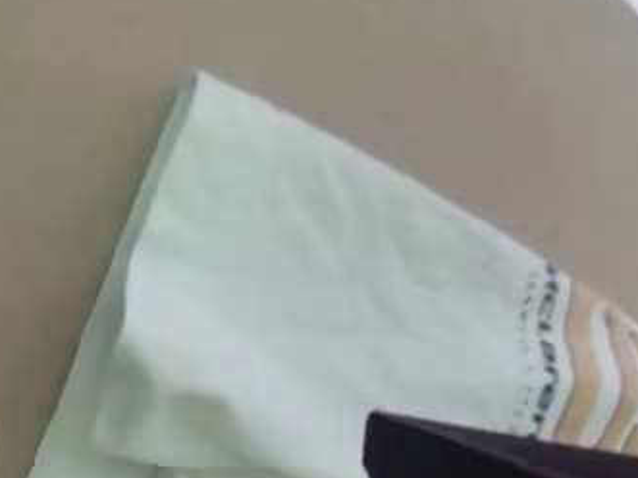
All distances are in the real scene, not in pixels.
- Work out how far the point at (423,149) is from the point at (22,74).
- 16.2 centimetres or so.
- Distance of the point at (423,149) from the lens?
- The camera is 27.8 centimetres from the point at (423,149).
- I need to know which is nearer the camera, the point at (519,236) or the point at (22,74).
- The point at (22,74) sits closer.
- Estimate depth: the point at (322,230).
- It's 23.0 centimetres away.
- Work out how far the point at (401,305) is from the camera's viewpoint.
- I'd say 24.0 centimetres.
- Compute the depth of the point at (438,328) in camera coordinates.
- Close to 24.5 centimetres.
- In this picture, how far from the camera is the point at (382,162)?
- I'd say 26.6 centimetres.
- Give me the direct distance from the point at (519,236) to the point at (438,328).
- The distance is about 7.8 centimetres.
